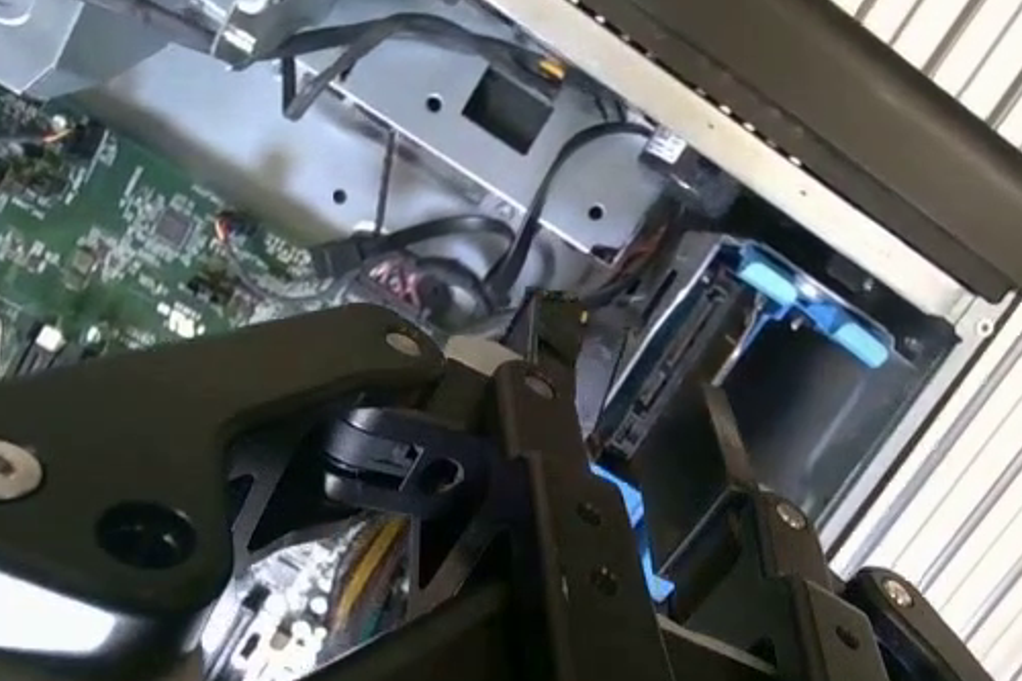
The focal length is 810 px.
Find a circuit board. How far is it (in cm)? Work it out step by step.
Pixel: (88, 238)
Opposite edges: (34, 324), (136, 144)
Apparent span = sqrt((136 - 34)^2 + (324 - 144)^2) = 207 px
True span: about 8.6 cm
Distance from the camera = focal length * true span / apparent span = 810 * 8.6 / 207 = 33.7 cm
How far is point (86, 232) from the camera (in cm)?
32.6
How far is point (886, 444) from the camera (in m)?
0.221
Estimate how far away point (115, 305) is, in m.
0.334
